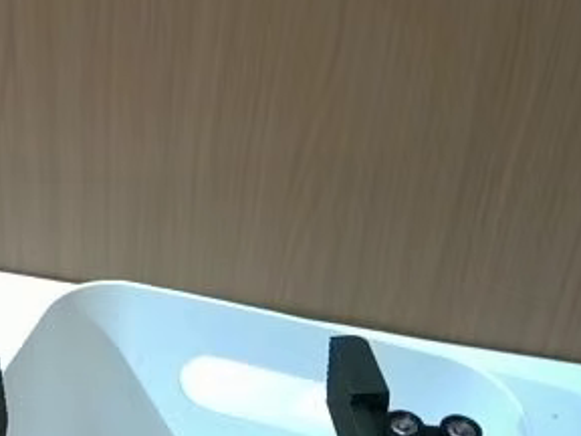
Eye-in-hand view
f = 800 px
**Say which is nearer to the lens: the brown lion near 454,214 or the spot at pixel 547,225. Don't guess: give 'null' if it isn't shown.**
null

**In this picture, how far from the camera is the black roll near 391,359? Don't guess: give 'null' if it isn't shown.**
null

